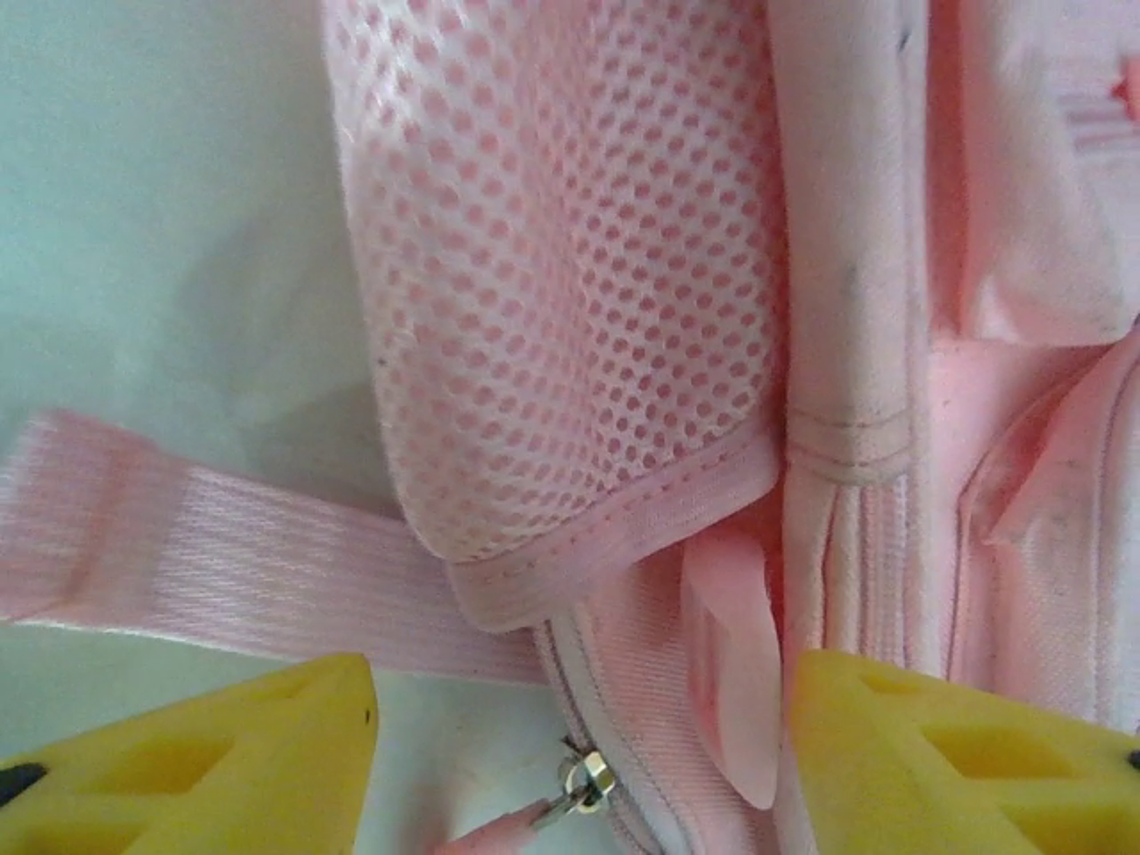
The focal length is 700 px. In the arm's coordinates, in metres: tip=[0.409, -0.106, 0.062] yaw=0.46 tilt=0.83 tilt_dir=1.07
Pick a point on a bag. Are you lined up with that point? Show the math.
Bag: pixel (750, 294)
Spot straight below the gripper: (419, 619)
Offset right in the picture ≈ 0.013 m
Offset up in the picture ≈ 0.051 m
Picture right, in the arm's axes = (cos(yaw), sin(yaw)) = (cos(0.46), sin(0.46)) = (0.896, 0.444)
Picture up, in the arm's axes = (-sin(yaw), cos(yaw)) = (-0.444, 0.896)
Move = offset right · picture right + offset up · picture up = 0.013 · (0.896, 0.444) + 0.051 · (-0.444, 0.896) = (-0.011, 0.051) m
Goal = tip + move = (0.409, -0.106) + (-0.011, 0.051) = (0.398, -0.055) m
Distance to move = √((-0.011)² + 0.051²) = 0.052 m
Lined up (within 0.02 m)? 0.052 ≥ 0.02, so no
